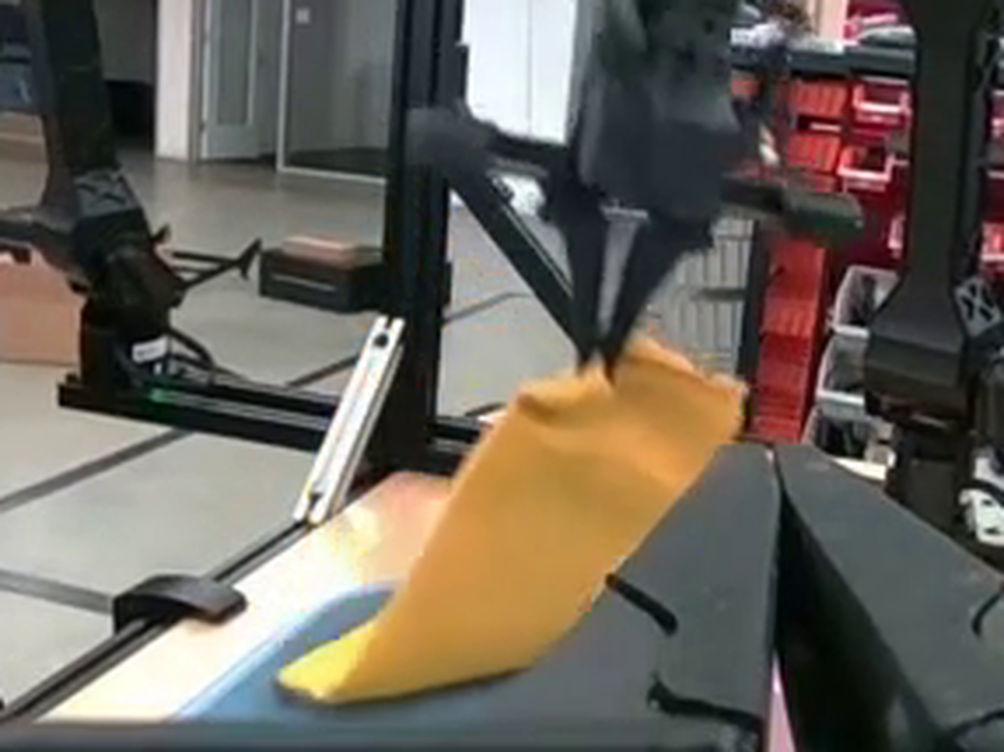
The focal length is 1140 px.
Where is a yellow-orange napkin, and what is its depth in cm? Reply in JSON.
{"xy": [596, 449], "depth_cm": 48.4}
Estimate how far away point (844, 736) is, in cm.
7.6
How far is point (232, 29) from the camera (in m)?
4.86
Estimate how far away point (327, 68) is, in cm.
489.0
